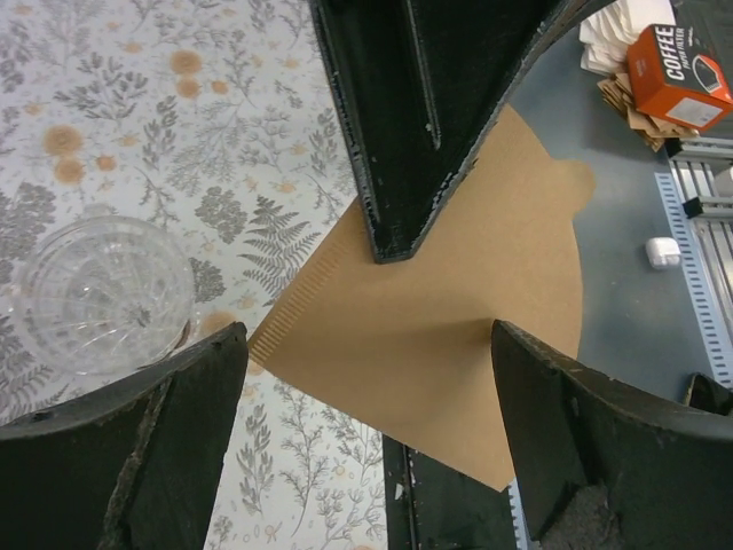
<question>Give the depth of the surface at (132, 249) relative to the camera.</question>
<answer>36.7 cm.</answer>
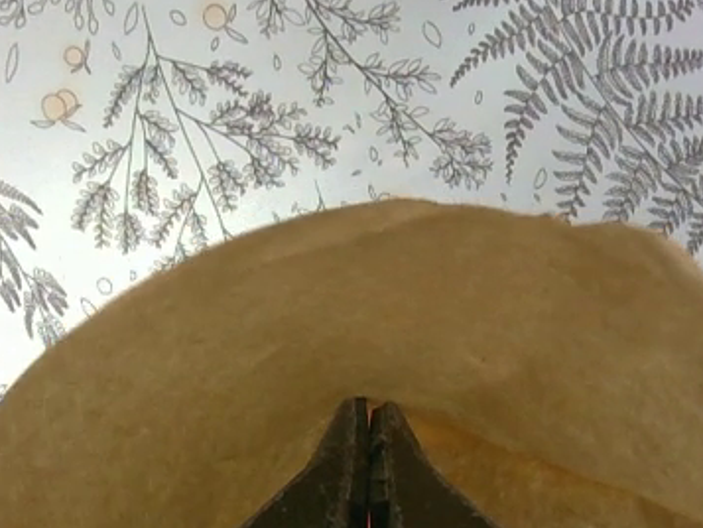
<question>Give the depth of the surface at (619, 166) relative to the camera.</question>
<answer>30.8 cm.</answer>
